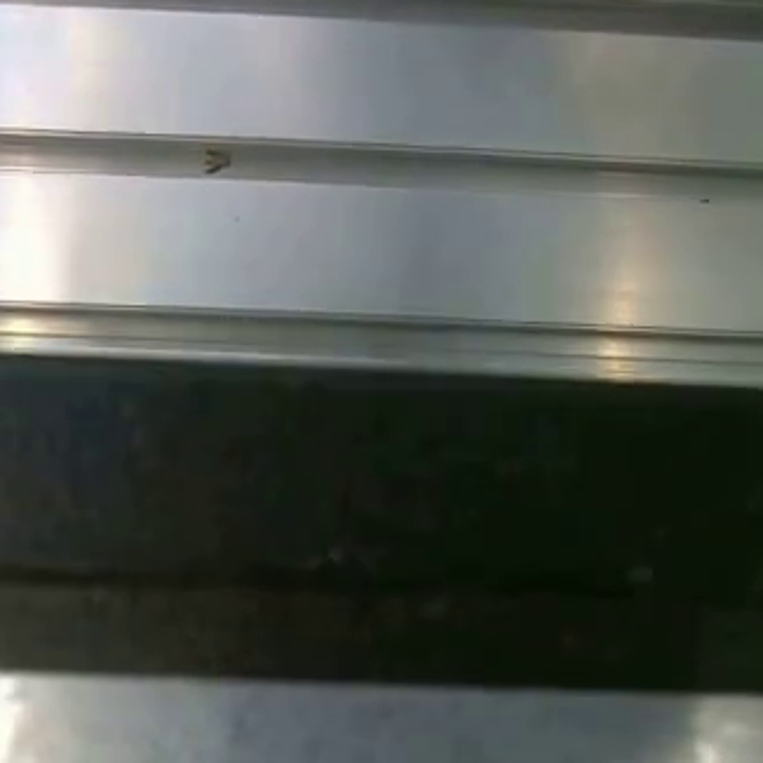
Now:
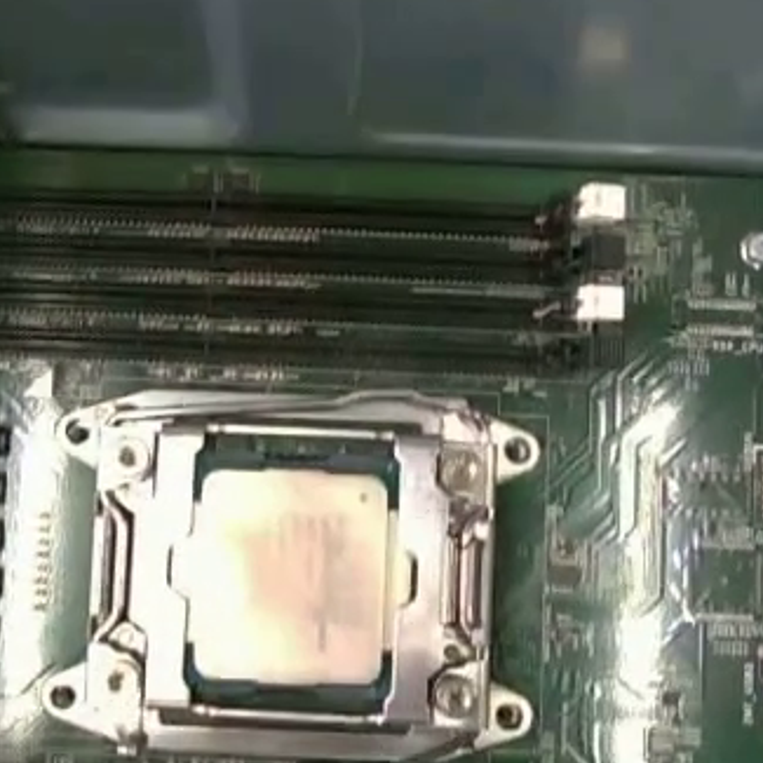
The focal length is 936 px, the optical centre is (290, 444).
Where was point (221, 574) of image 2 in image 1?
out of view
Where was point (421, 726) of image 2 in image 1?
out of view
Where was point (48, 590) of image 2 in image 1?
out of view
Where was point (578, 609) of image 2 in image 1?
out of view
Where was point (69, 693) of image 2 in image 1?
out of view
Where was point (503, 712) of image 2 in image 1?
out of view
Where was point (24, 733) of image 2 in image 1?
out of view
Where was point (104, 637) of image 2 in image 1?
out of view
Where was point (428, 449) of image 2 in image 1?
out of view
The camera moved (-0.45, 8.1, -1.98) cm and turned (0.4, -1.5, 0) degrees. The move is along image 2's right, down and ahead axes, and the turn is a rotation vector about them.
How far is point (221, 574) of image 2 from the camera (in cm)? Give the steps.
Match in image 1: out of view, so can't triangulate
Depth by eye ~ 19.1 cm
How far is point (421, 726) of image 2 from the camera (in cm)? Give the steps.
Match in image 1: out of view, so can't triangulate
Depth by eye ~ 19.2 cm
